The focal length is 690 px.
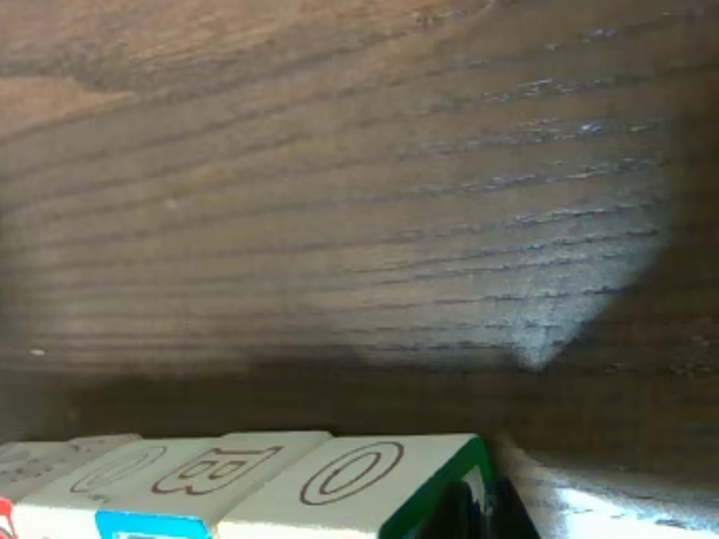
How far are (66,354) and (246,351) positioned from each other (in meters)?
0.06

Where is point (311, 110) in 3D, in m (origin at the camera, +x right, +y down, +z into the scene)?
(-0.007, -0.025, 0.113)

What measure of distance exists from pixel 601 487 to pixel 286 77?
81 millimetres

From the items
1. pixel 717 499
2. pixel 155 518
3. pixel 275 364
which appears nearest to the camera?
pixel 717 499

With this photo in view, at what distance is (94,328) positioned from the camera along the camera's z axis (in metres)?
0.17

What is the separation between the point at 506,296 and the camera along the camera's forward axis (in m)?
0.10

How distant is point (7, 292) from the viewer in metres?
0.18

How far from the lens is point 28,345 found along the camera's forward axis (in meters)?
0.18

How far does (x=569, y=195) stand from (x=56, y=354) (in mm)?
137

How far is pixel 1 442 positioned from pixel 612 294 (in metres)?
0.18

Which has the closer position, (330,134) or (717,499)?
(717,499)

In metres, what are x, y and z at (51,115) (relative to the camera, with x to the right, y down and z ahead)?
(-0.064, -0.032, 0.156)

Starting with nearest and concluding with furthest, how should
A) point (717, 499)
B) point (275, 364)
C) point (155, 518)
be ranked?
point (717, 499) → point (155, 518) → point (275, 364)

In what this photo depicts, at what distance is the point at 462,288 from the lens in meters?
0.10

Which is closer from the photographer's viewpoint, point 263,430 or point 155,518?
point 155,518

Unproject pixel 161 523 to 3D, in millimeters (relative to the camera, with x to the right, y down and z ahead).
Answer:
(-30, 39, 109)

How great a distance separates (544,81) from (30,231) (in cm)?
13.0

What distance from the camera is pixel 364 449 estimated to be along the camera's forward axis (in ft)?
0.37

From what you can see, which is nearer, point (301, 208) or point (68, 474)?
point (301, 208)

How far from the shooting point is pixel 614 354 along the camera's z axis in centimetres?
9.0

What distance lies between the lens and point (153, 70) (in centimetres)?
13.4

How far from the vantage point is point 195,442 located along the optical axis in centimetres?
14.3

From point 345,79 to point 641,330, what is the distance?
58 millimetres
